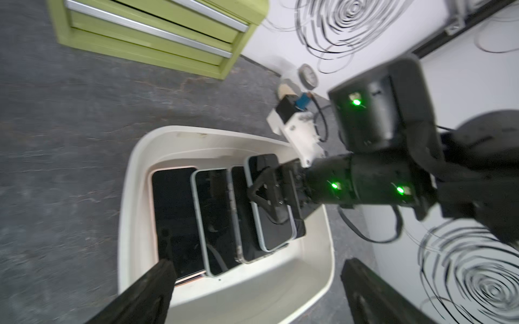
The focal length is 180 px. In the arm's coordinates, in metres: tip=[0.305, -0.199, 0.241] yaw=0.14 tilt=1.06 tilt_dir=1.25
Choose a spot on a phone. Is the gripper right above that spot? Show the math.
Phone: at (209, 187)
Spot straight below the gripper: (158, 258)
Offset right in the picture ≈ 0.046 m
Offset up in the picture ≈ 0.096 m
Picture right, in the arm's axes = (cos(yaw), sin(yaw)) = (cos(0.14), sin(0.14)) = (0.990, 0.140)
Picture up, in the arm's axes = (-sin(yaw), cos(yaw)) = (-0.140, 0.990)
Move = offset right · picture right + offset up · picture up = 0.046 · (0.990, 0.140) + 0.096 · (-0.140, 0.990) = (0.032, 0.101) m
New position = tip + move = (0.305, -0.199) + (0.032, 0.101) = (0.337, -0.098) m
Length of the move = √(0.032² + 0.101²) = 0.106 m
Lined up (within 0.02 m)? 0.106 ≥ 0.02, so no
